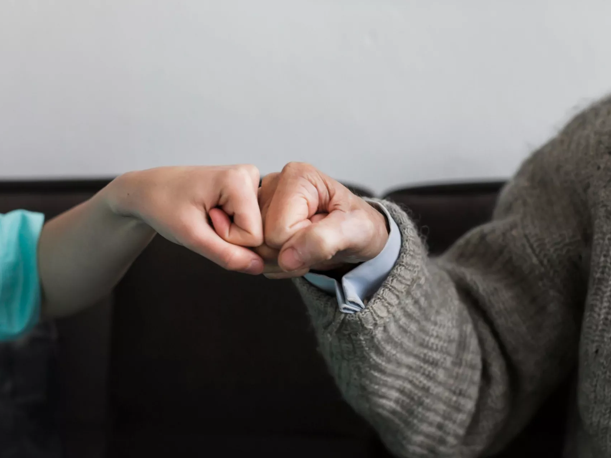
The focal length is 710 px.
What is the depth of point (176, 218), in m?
0.469
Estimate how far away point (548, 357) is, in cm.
63.3
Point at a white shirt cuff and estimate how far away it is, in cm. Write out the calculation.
Pixel: (362, 273)
Edge pixels: (337, 300), (399, 230)
Size in the image = sqrt((399 - 337)**2 + (300 - 230)**2) = 94 px
Real size ~ 6.8 cm
Distance from the camera = focal length * real size / size in the image = 710 * 6.8 / 94 = 51.4 cm
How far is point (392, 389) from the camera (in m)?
0.571
